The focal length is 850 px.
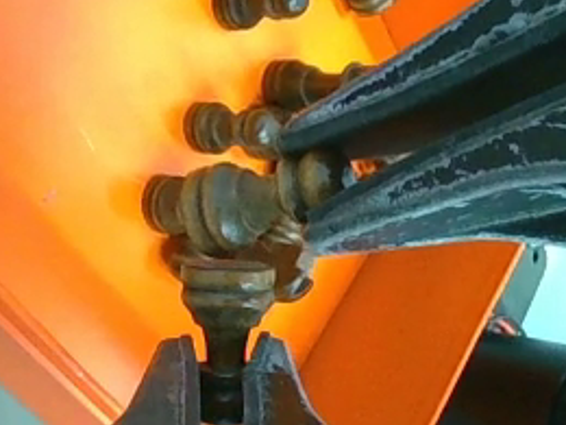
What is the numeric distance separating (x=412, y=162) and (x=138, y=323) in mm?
140

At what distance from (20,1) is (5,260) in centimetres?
6.3

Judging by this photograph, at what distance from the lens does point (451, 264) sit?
11.81 inches

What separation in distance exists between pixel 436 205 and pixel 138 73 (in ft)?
0.445

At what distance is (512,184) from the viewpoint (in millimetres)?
108

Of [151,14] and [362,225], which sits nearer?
[362,225]

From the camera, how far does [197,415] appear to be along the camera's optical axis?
0.104 metres

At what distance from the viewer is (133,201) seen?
234 mm

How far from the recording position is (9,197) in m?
0.204

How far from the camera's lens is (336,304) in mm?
307

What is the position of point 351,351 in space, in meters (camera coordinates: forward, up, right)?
(0.292, -0.048, 0.023)

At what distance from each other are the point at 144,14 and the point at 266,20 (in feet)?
0.162

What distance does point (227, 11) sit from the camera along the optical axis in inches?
9.79

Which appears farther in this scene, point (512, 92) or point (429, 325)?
point (429, 325)

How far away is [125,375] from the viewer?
0.777ft

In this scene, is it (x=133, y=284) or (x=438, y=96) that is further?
(x=133, y=284)

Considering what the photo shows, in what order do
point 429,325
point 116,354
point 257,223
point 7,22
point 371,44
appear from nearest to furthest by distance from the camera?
point 257,223, point 7,22, point 116,354, point 429,325, point 371,44

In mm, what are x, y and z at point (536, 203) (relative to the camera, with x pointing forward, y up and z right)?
(125, 1, 36)

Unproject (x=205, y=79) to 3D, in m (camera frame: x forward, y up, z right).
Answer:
(0.251, 0.039, -0.023)

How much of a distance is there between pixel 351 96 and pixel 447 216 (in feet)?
0.073

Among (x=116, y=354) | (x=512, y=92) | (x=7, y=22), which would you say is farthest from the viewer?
(x=116, y=354)

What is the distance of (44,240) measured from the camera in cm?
21.3

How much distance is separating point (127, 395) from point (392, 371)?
9.0 centimetres
